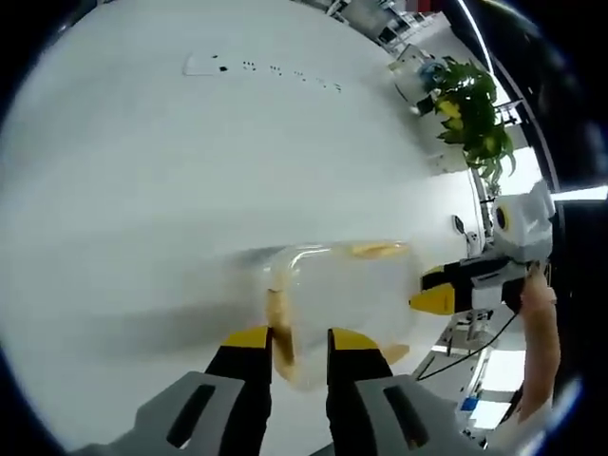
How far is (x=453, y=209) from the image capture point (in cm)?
52.7

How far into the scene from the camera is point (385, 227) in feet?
0.950

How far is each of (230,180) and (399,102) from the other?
56.1cm

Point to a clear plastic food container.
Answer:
(344,296)

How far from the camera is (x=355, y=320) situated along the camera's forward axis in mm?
215

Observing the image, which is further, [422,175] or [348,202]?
[422,175]

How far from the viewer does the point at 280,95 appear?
0.225 meters

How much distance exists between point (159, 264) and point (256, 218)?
0.100 metres

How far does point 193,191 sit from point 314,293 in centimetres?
14.9

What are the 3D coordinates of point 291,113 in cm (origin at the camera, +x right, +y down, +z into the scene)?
(-1.2, -15.9, 22.9)

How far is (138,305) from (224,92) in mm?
243

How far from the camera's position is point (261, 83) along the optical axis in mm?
212

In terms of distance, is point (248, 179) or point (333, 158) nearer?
point (248, 179)

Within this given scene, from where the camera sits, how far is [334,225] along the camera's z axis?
23.7cm

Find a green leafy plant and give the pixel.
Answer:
(473, 114)

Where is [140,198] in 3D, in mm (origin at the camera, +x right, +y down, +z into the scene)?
(-141, -33, 133)

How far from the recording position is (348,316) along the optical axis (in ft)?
0.689

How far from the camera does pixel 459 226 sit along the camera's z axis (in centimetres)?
53.4

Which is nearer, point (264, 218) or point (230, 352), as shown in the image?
point (230, 352)

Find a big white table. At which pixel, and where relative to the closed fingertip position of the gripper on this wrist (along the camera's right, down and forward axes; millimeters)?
(190,171), offset (-100, -110, 36)
